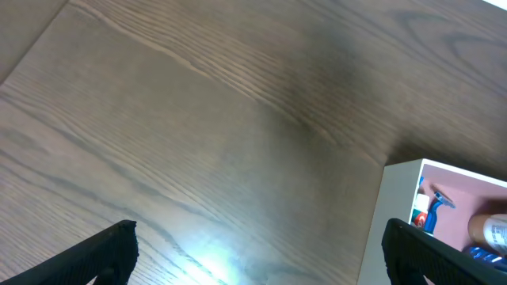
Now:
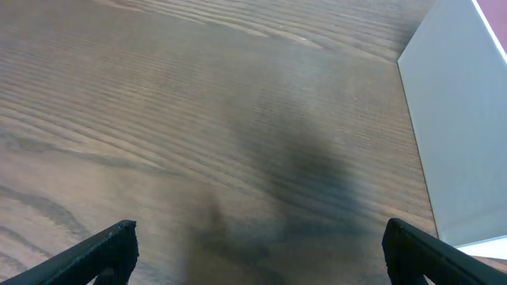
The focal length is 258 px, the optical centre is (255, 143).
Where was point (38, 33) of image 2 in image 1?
[138, 91]
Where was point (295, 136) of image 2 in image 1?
[298, 214]
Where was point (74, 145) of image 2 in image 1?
[170, 194]
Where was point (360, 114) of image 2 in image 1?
[342, 205]
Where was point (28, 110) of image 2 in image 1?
[141, 161]
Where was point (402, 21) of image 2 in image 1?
[405, 126]
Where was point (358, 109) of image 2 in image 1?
[342, 202]
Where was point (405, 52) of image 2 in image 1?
[389, 167]
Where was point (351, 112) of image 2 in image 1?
[337, 203]
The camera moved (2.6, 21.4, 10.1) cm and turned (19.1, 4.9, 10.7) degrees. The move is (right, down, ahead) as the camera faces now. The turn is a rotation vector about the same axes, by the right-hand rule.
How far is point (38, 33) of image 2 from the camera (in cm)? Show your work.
Same point in image 1: (138, 91)
Lens distortion: small
Without the rotation = (138, 91) rotated by (-19.1, -4.9, -10.7) degrees = (110, 203)
Disparity in y = 203 - 33 = 170 px
Pixels from centre = 203 - 143 = 60 px
Depth = (focal length * move down - pixels from centre * move ahead) / disparity = (258 * 21.4 - 60 * 10.1) / 170 = (5521.2 - 606) / 170 = 4915.2 / 170 = 28.9 cm
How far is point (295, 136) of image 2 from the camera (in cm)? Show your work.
Same point in image 1: (298, 214)
Lens distortion: small
Without the rotation = (298, 214) rotated by (-19.1, -4.9, -10.7) degrees = (304, 308)
Disparity in y = 308 - 136 = 172 px
Pixels from centre = 308 - 143 = 165 px
Depth = (focal length * move down - pixels from centre * move ahead) / disparity = (258 * 21.4 - 165 * 10.1) / 172 = (5521.2 - 1666.5) / 172 = 3854.7 / 172 = 22.4 cm
